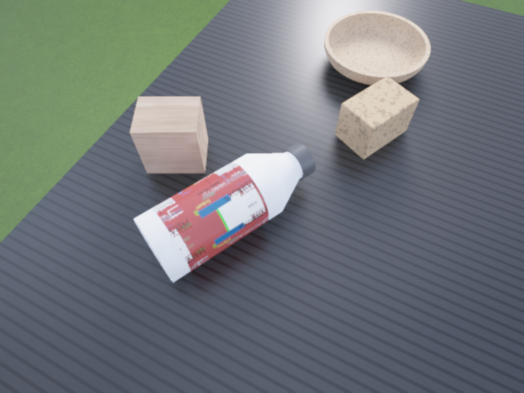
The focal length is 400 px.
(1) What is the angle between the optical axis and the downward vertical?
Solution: 33 degrees.
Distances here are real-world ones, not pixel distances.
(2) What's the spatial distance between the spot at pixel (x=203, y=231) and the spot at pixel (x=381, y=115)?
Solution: 7.5 inches.
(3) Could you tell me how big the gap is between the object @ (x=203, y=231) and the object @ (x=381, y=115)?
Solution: 2.4 inches.
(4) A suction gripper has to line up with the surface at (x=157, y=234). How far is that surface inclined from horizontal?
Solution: 12 degrees.
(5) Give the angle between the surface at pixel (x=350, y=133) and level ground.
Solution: 90 degrees.
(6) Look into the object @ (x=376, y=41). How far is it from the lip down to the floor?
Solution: 0.8 inches.
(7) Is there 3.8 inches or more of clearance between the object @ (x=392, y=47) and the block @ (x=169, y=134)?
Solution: Yes.
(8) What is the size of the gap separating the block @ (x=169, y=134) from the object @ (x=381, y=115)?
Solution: 5.0 inches.
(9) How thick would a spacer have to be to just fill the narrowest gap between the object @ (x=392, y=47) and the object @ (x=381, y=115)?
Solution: 0.7 inches.
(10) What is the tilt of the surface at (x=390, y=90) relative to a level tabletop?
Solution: 0 degrees.
